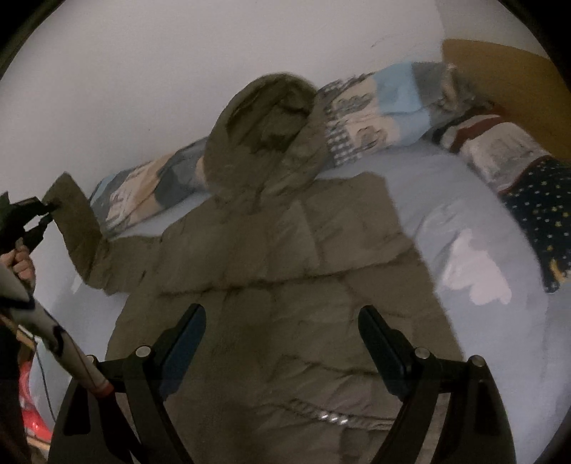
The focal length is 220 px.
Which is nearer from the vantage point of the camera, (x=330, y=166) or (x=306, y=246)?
(x=306, y=246)

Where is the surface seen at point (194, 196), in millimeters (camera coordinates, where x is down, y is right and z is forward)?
(-162, -284, 665)

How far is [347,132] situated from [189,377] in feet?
1.918

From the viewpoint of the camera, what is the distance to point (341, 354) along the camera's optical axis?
197 mm

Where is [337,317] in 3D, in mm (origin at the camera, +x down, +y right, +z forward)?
(79, 62, 230)

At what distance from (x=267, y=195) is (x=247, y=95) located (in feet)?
0.711

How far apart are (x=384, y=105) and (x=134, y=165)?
127.5cm

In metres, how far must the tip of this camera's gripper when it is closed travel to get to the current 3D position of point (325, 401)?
0.120

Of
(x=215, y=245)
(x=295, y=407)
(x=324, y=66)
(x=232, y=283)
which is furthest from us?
(x=324, y=66)

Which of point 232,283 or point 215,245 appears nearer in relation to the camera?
point 232,283

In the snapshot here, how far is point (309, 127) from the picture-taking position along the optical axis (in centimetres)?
37.9

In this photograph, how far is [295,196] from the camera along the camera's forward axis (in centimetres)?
43.6

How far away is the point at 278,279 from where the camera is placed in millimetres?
292

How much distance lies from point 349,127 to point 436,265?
15.76 inches

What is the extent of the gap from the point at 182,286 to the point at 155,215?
0.472m

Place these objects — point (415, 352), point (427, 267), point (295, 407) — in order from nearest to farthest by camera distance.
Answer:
point (415, 352), point (295, 407), point (427, 267)

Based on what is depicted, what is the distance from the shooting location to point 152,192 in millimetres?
616

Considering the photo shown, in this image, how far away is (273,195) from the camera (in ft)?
1.485

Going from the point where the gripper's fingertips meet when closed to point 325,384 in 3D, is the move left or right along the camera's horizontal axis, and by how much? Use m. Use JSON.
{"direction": "right", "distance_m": 0.041}

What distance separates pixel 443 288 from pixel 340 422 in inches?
8.13

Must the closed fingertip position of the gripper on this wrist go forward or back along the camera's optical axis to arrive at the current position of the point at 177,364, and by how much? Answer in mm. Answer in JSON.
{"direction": "back", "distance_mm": 56}

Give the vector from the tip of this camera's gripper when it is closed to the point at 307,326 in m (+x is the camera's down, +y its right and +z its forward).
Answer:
(0.053, 0.027, 0.102)

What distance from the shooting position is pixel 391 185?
0.411 meters

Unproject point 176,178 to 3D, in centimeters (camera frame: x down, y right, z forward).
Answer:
(-20.8, -32.6, 60.7)

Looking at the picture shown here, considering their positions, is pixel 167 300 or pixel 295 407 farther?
pixel 167 300

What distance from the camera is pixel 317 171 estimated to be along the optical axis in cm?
44.3

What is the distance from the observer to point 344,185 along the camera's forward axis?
0.366m
